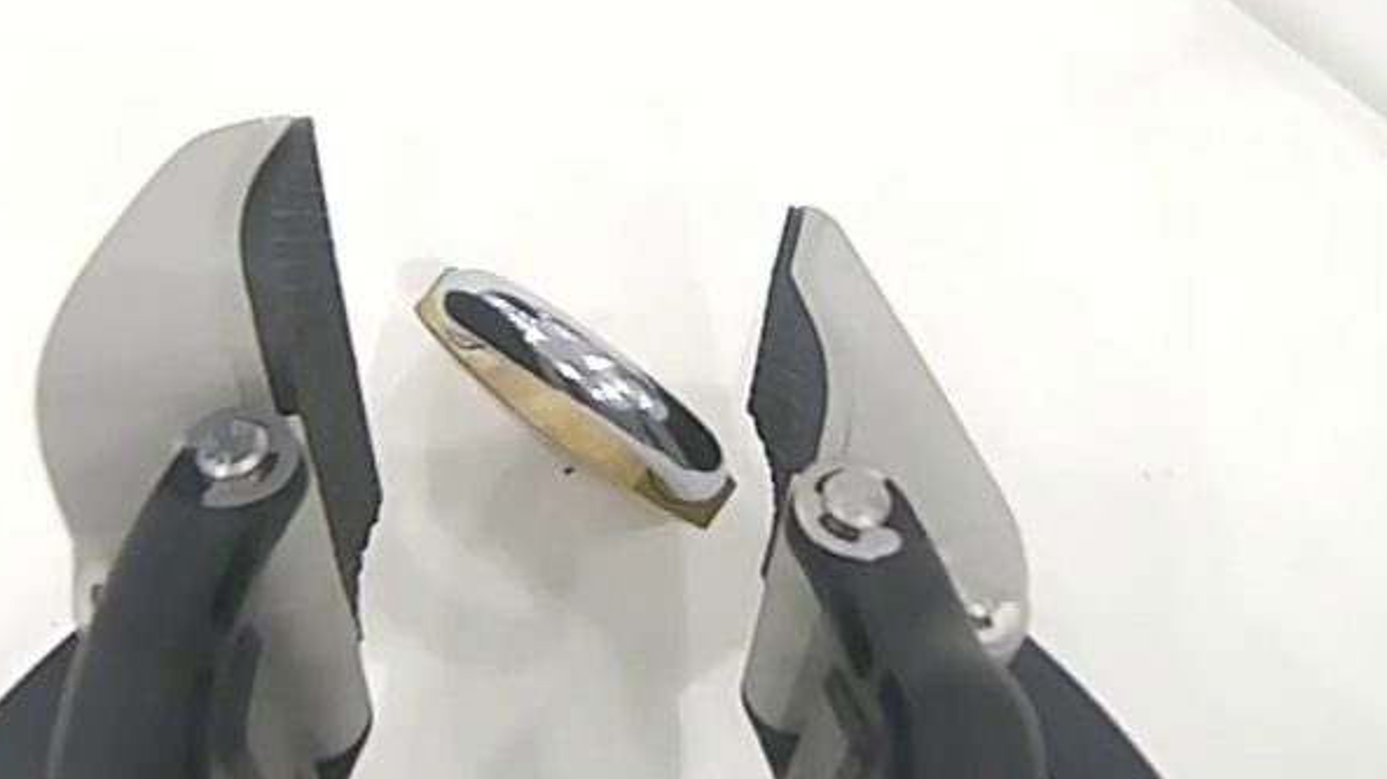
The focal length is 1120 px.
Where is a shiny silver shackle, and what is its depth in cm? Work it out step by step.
Position in the image: (588, 375)
Edges: (436, 277), (720, 509)
Size in the image = √((720 − 436)² + (509 − 277)²) = 367 px
Physical size ≈ 4.6 cm
Depth = focal length × physical size / size in the image = 1120 × 4.6 / 367 = 14.0 cm
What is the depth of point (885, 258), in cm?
17.3
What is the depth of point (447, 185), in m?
0.174
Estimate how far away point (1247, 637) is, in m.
0.163
